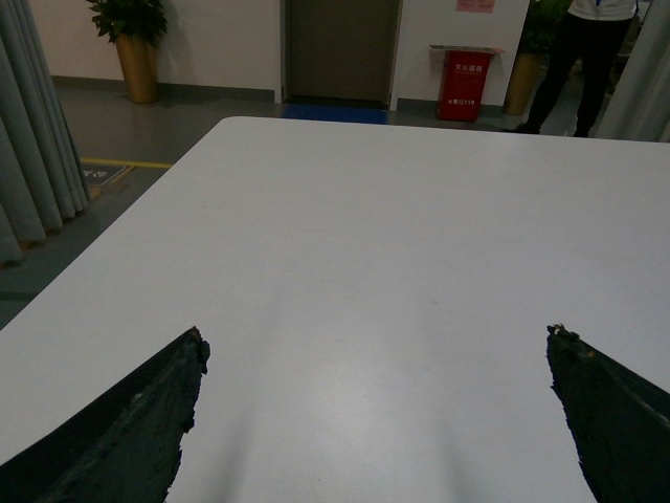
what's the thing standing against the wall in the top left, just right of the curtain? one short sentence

It's a green leafy plant in a tall gold-brown pot.

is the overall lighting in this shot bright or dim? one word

Dim

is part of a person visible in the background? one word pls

Yes

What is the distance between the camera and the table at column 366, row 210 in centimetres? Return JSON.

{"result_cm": 41.6}

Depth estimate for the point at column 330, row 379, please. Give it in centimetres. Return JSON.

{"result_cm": 22.9}

